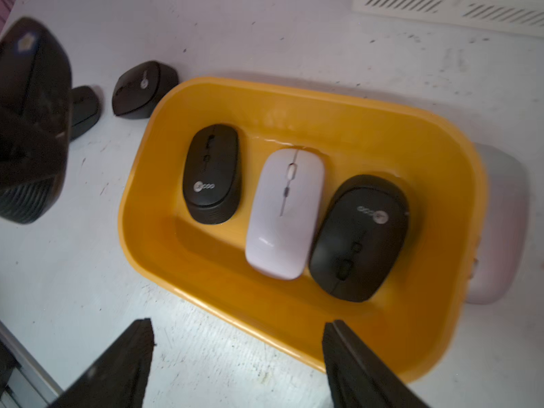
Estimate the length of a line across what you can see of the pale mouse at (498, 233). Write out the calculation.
Actual size ≈ 11.0 cm
Opposite edges: (494, 301), (503, 152)
Size in the image = √((503 − 494)² + (301 − 152)²) = 149 px
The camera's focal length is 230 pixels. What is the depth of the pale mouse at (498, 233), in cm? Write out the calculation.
Depth = focal length × actual size / size in the image = 230 × 11.0 / 149 = 17.0 cm
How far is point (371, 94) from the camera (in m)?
0.221
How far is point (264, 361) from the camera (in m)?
0.212
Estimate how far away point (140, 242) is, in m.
0.213
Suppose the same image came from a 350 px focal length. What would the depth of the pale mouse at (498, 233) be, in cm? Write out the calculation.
Depth = focal length × actual size / size in the image = 350 × 11.0 / 149 = 25.8 cm
